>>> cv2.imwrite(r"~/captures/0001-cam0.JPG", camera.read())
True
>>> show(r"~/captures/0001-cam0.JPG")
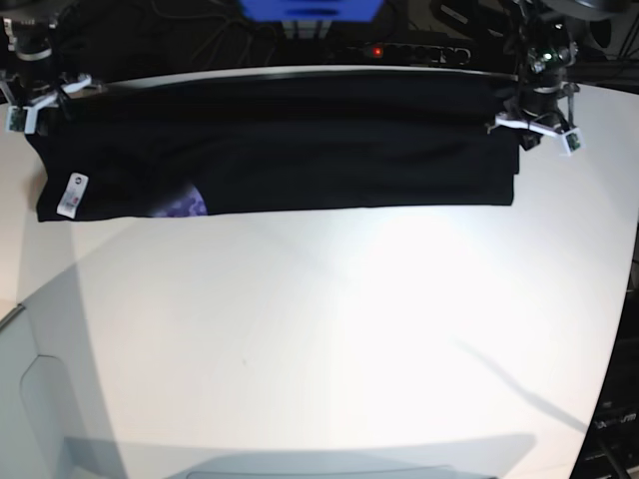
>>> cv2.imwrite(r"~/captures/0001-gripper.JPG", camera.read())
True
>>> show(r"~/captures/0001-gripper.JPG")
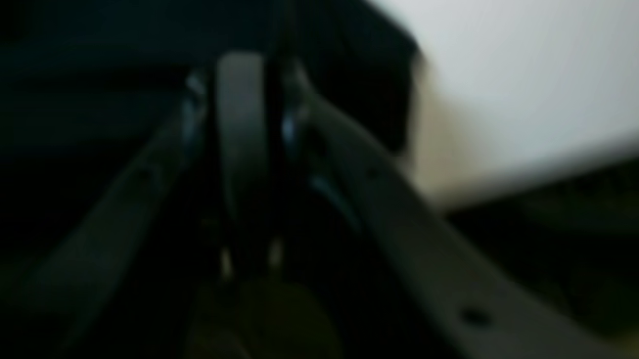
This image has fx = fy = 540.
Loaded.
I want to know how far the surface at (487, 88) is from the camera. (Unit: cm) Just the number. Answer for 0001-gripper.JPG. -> 24.4
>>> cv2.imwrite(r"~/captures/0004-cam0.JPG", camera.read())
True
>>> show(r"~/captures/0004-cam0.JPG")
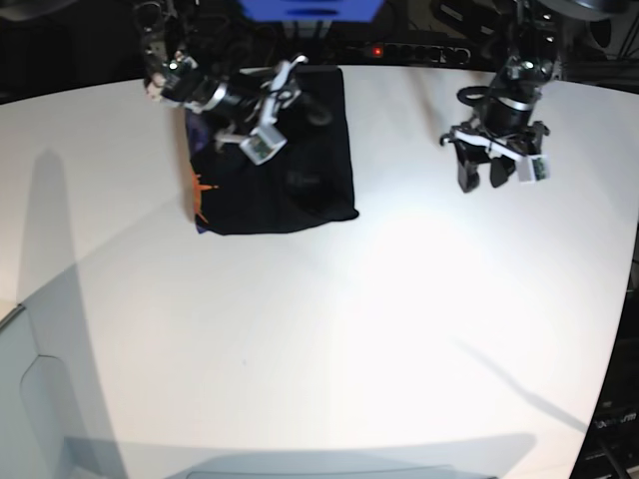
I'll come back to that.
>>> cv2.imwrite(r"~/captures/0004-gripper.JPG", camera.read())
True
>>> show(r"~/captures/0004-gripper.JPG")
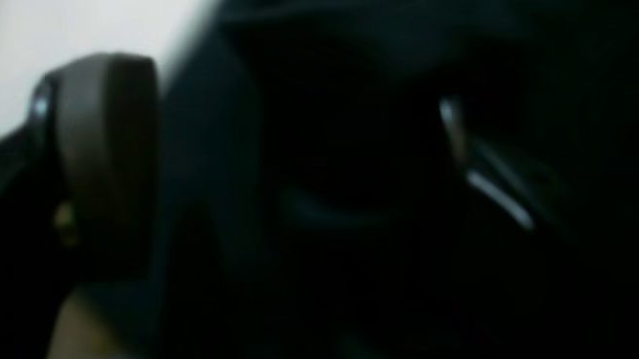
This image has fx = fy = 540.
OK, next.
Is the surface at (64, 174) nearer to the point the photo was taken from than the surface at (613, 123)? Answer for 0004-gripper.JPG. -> Yes
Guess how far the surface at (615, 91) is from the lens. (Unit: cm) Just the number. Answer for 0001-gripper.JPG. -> 27.0
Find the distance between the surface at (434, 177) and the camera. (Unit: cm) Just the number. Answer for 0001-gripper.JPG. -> 22.8
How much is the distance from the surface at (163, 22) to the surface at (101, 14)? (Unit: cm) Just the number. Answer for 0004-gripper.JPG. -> 3.2
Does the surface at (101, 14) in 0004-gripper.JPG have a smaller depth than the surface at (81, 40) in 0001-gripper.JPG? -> No
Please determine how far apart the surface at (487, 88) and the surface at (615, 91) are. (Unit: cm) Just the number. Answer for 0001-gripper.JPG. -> 7.2
